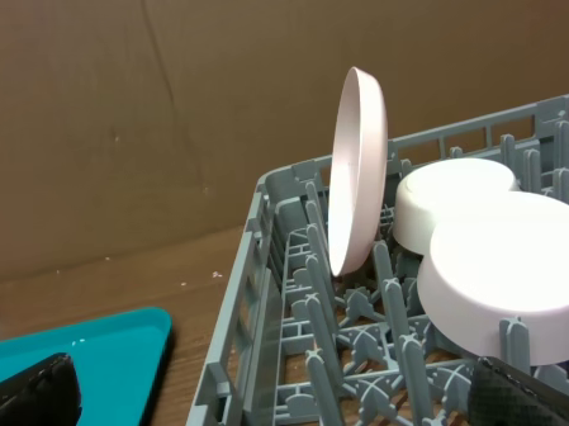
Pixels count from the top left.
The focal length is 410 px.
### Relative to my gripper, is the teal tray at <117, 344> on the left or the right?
left

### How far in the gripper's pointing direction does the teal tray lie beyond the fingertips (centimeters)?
around 28.6 cm

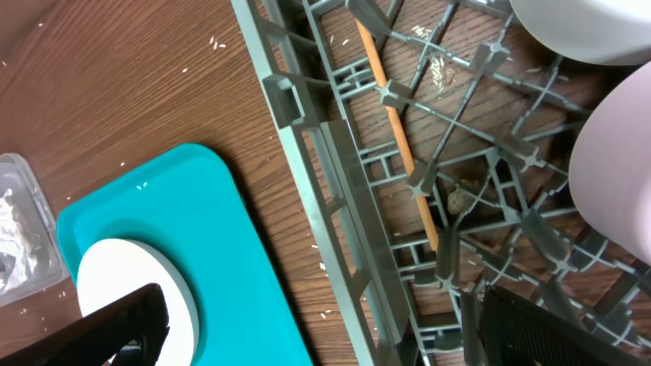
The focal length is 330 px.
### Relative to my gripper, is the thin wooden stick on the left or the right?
right

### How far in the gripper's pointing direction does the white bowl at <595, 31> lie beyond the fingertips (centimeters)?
around 8.8 cm

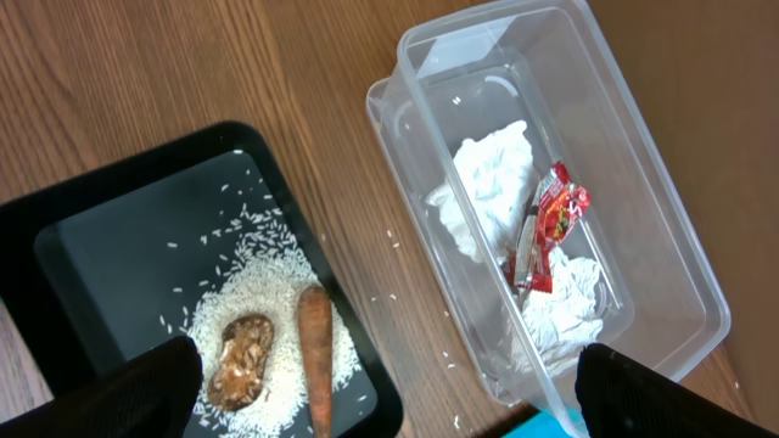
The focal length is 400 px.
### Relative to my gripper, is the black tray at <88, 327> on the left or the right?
left

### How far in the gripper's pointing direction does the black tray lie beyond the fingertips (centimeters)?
around 14.4 cm

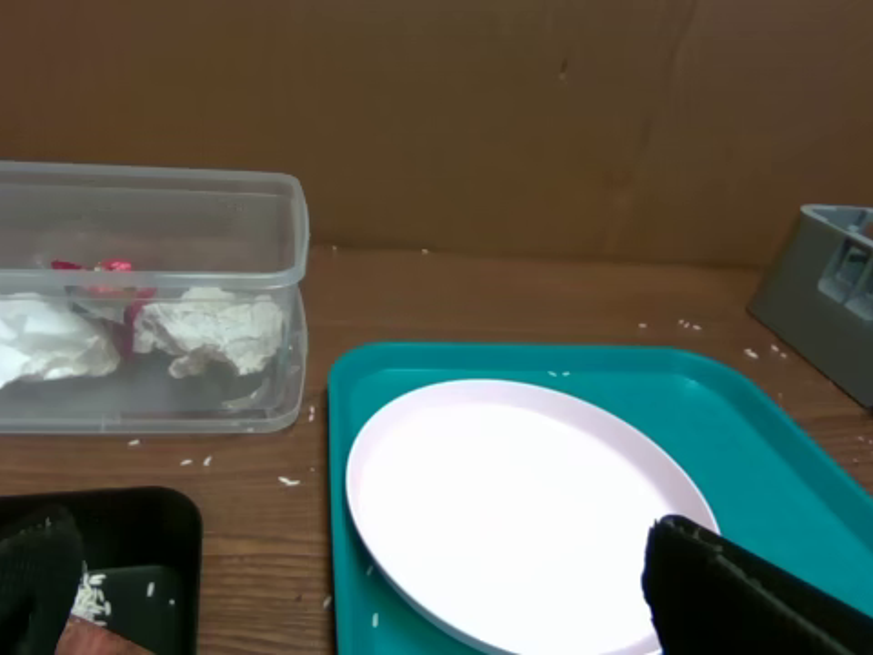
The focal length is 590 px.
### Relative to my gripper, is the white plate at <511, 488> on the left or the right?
right

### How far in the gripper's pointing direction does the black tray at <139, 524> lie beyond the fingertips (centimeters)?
around 12.4 cm

